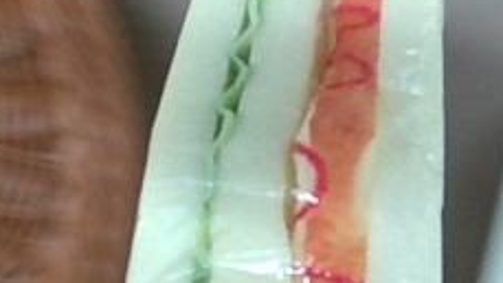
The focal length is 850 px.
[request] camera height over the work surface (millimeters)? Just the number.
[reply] 300
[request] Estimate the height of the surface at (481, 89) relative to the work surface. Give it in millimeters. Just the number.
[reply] 0
